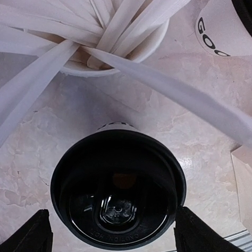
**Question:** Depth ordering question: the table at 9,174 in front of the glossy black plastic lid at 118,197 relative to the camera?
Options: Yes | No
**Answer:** No

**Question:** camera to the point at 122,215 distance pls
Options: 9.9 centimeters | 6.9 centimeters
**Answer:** 9.9 centimeters

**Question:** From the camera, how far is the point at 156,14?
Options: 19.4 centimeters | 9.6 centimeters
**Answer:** 9.6 centimeters

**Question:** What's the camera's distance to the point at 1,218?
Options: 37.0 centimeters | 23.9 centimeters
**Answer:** 23.9 centimeters

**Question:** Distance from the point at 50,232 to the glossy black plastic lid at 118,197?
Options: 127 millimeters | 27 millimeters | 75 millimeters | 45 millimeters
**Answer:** 45 millimeters

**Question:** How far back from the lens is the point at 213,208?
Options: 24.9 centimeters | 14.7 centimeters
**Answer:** 24.9 centimeters

